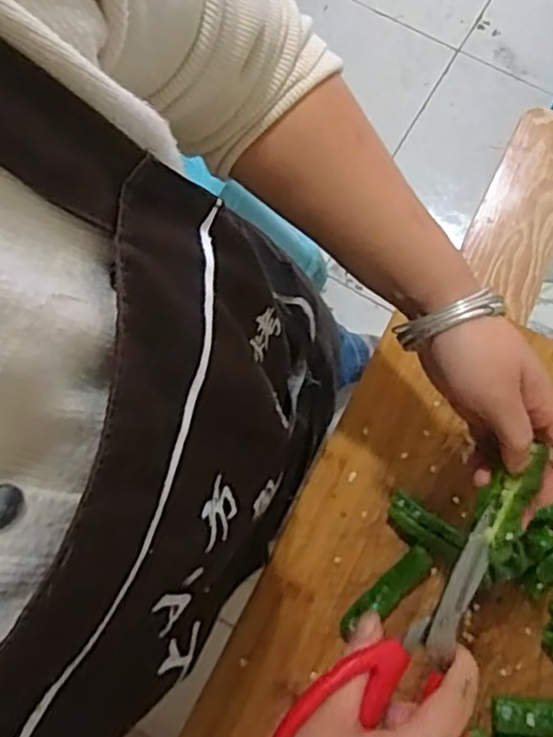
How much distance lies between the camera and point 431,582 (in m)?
0.504

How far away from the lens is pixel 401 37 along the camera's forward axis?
1.339m

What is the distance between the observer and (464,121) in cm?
129.0

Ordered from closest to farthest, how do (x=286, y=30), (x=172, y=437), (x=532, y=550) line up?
(x=172, y=437) < (x=286, y=30) < (x=532, y=550)

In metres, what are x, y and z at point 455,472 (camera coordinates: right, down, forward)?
(0.139, 0.073, 0.513)

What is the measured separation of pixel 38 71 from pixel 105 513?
4.92 inches

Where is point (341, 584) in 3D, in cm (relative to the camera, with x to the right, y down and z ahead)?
(5.4, 14.2, 51.9)

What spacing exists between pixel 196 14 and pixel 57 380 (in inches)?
6.08

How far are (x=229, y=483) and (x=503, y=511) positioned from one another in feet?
0.520

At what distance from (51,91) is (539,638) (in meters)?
0.474

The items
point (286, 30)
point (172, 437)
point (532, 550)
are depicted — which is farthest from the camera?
point (532, 550)

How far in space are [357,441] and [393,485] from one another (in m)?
0.040

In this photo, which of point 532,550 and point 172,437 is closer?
point 172,437

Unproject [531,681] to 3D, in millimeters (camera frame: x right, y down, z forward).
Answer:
(179, 203, 489)

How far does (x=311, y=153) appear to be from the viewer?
0.336 metres

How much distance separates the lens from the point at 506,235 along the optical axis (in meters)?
0.551

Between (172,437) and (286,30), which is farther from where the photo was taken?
(286,30)

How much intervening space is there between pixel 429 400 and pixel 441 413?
1.3 cm

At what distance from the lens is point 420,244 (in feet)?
1.141

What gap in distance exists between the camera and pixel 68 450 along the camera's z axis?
22.1 centimetres

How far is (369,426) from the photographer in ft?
1.726

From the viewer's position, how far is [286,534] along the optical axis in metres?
0.533
